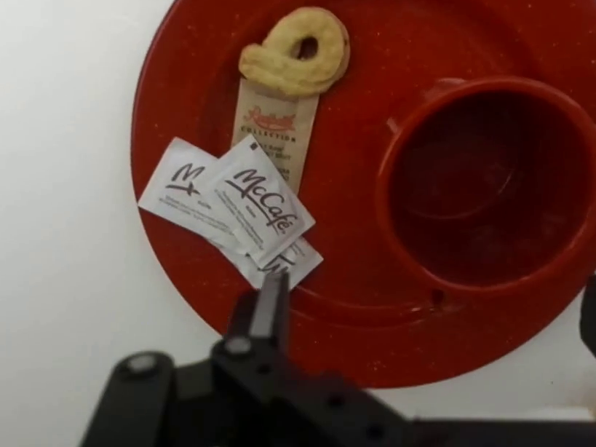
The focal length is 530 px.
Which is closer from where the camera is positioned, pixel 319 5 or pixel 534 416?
pixel 319 5

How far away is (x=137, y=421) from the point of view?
93mm

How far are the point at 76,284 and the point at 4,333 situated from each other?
0.210 ft

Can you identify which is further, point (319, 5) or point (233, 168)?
point (233, 168)

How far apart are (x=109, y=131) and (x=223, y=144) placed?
64mm

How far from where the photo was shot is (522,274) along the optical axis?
0.23 meters

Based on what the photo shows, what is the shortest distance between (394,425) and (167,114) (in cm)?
23.1

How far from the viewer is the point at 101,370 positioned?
14.15 inches

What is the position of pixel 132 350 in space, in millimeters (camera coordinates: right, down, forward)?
(-106, 82, 352)

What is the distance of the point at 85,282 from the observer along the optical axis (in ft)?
1.11

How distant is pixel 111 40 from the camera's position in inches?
11.32

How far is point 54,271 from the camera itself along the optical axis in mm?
337

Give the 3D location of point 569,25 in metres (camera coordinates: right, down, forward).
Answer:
(0.128, -0.094, 0.247)

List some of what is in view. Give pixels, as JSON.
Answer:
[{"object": "ring biscuit", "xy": [303, 53]}]

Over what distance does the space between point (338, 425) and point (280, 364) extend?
26 mm

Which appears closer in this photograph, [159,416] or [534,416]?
[159,416]

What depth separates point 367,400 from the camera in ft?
0.30

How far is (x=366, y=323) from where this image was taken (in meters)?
0.32
